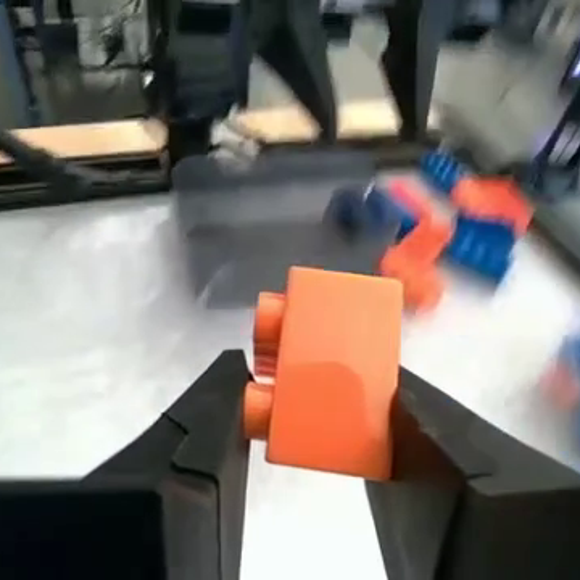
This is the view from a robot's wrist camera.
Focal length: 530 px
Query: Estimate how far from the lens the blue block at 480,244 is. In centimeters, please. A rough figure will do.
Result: I'd say 54 centimeters.
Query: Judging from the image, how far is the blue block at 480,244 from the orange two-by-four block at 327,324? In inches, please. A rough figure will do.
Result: I get 20 inches.
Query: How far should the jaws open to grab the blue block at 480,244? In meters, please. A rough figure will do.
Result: Roughly 0.06 meters.
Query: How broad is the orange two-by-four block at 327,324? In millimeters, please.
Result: My estimate is 25 millimeters.
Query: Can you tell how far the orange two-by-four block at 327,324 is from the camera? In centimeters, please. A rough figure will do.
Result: It's 9 centimeters away.
